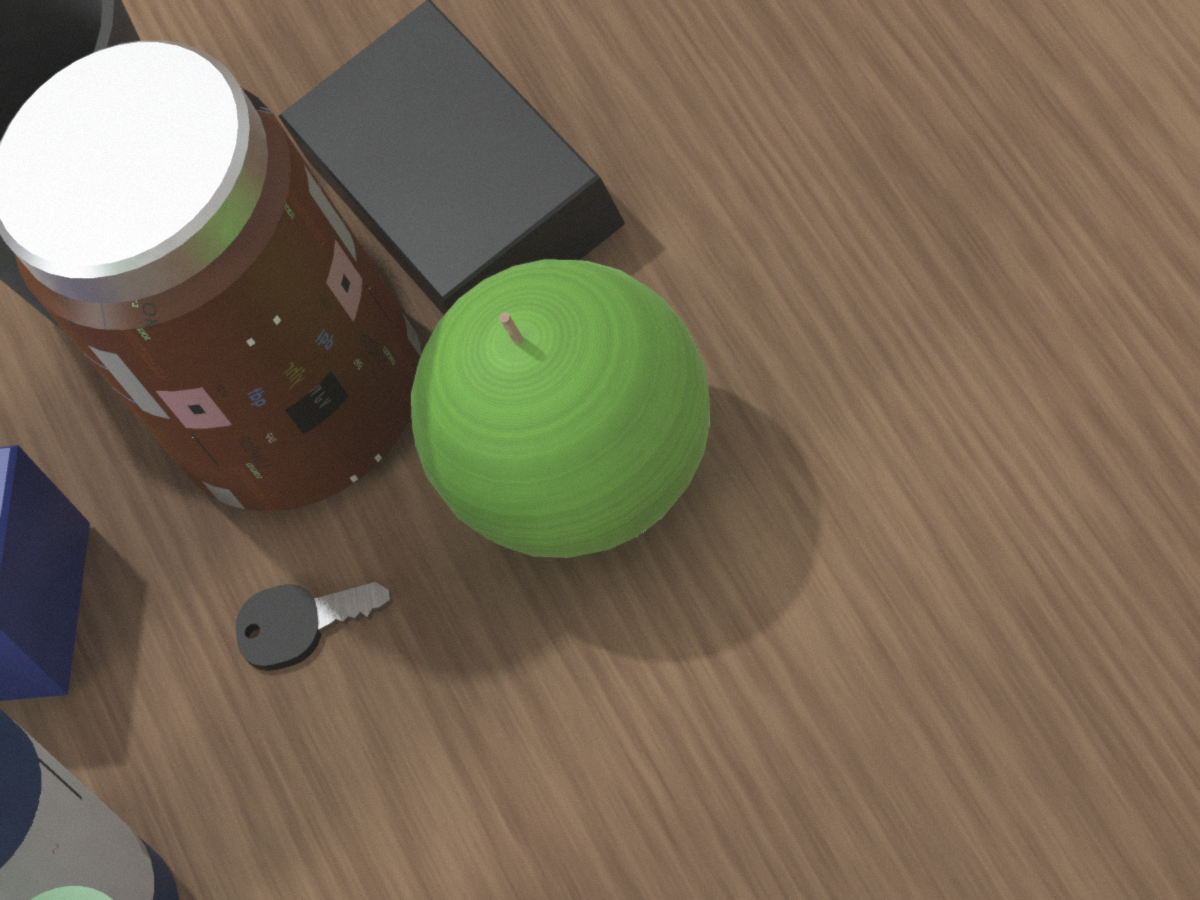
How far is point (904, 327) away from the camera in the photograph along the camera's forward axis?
2.605 feet

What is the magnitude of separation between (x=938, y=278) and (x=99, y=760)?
233 mm

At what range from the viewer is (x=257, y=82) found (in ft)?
2.917

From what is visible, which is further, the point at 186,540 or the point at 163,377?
the point at 186,540

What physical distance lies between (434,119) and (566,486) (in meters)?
0.134

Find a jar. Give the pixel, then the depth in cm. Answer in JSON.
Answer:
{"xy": [206, 274], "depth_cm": 73.6}

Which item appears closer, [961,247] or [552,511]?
[552,511]

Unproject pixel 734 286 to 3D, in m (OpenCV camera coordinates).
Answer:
(0.033, -0.040, 0.814)

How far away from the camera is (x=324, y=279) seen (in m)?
0.765

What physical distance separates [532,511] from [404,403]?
76 mm

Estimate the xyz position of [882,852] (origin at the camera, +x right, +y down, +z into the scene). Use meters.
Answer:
(0.062, 0.089, 0.732)

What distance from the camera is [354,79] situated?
2.786 ft

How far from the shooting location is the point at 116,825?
753 millimetres

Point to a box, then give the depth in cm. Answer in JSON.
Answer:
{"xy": [448, 160], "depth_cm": 82.8}

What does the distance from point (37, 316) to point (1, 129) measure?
1.99 inches

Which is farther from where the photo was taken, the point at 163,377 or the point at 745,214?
the point at 745,214

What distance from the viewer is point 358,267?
78.5cm

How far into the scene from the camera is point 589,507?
748 millimetres

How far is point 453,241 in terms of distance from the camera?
0.816 m
